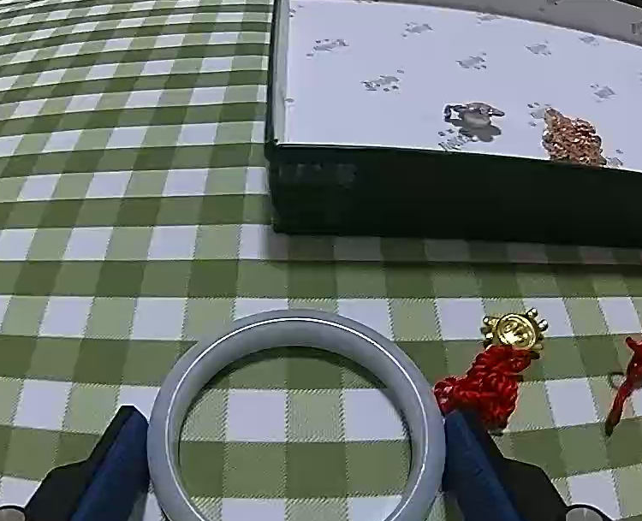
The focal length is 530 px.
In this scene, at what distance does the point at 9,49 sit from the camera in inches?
10.05

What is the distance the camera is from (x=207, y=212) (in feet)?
0.563

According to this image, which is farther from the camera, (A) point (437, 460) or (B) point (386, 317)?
(B) point (386, 317)

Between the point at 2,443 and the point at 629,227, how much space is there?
207 millimetres

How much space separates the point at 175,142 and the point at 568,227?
0.147 m

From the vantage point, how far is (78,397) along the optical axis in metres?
0.125

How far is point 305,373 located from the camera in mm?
135

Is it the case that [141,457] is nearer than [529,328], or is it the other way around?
[141,457]

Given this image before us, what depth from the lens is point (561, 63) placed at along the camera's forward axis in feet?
0.870

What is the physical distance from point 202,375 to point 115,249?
0.059 meters

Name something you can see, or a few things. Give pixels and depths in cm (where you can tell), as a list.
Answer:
- tray [555, 228]: 16.6 cm
- pale jade bangle [296, 446]

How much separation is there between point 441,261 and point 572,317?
0.046 meters

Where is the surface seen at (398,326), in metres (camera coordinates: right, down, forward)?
(0.022, 0.018, 0.146)

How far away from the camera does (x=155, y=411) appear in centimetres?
11.6

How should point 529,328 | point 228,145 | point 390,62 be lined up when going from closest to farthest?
point 529,328, point 228,145, point 390,62

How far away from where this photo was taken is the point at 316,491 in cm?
11.5

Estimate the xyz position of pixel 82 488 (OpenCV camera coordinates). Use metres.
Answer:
(-0.042, 0.040, 0.081)

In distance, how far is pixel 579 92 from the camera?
0.801 feet
